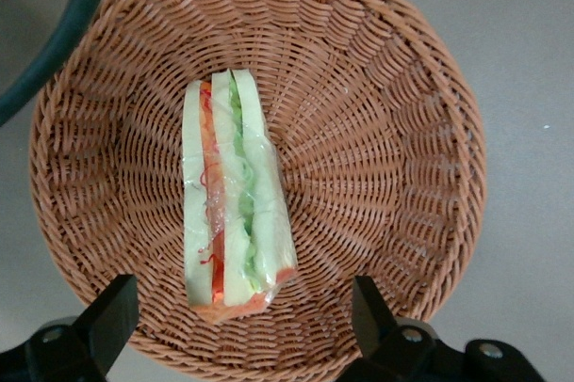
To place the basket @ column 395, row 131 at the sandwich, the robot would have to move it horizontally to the left in the image.
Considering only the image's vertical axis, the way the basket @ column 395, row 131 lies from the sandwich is up.
